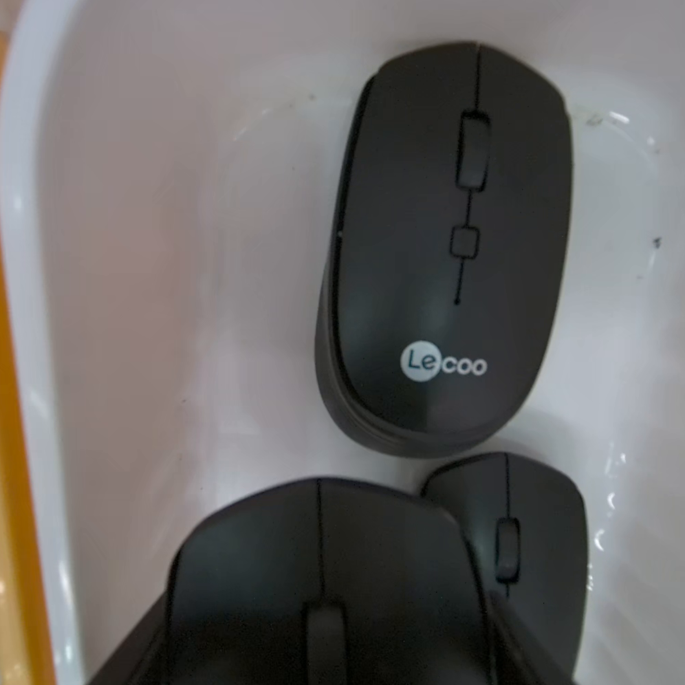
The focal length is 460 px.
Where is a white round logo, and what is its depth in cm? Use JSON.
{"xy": [426, 362], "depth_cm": 10.9}
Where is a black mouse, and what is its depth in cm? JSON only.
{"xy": [453, 199], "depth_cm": 10.4}
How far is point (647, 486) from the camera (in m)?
0.146
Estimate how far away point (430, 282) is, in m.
0.106
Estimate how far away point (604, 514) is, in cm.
15.7
